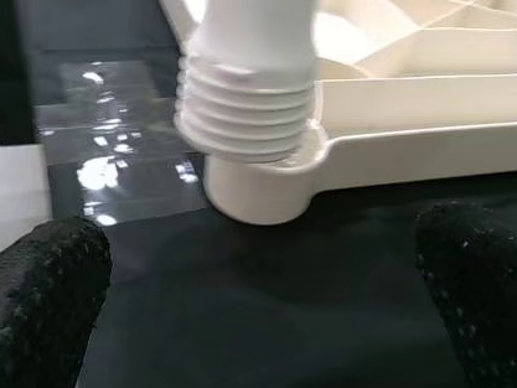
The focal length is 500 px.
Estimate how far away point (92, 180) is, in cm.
22.6
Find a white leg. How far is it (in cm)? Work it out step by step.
Position in the image: (246, 92)
Endpoints: (205, 15), (310, 29)
Span in the image = √((310 − 205)² + (29 − 15)²) = 106 px
True span ≈ 3.6 cm
Depth = focal length × true span / span in the image = 500 × 3.6 / 106 = 17.0 cm
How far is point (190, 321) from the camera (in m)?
0.176
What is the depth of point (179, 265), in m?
0.194
